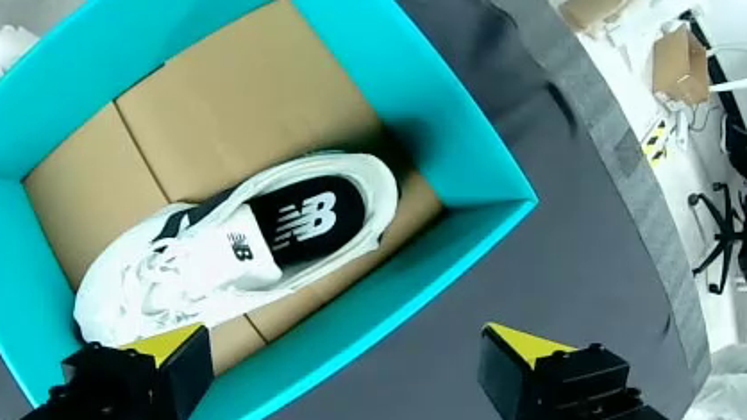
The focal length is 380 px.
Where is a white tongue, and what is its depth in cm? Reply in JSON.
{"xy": [235, 254], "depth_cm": 23.1}
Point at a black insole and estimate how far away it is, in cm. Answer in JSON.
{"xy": [313, 217], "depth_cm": 29.1}
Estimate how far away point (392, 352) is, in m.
0.338
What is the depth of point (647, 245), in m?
0.404
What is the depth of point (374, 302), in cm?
25.0
